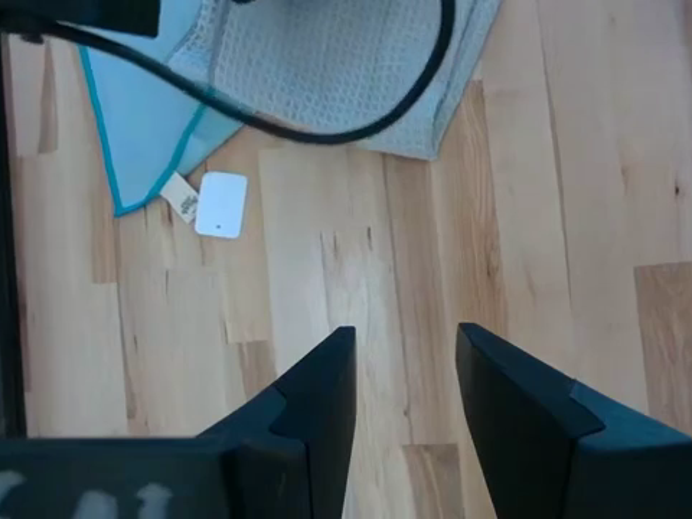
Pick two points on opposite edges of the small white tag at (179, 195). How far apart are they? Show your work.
Physical size: about 3.5 cm
Edges: (167, 181), (196, 213)
Size in pixels = sqrt((196 - 167)^2 + (213 - 181)^2) = 43 px
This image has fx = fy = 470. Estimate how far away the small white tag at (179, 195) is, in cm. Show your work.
Depth = focal length * physical size / size in pixels = 470 * 3.5 / 43 = 38.3 cm
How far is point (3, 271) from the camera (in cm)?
38.9
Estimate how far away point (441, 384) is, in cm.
33.9
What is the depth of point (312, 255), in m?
0.356
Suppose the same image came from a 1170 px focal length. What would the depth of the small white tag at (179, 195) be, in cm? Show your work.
Depth = focal length * physical size / size in pixels = 1170 * 3.5 / 43 = 95.2 cm
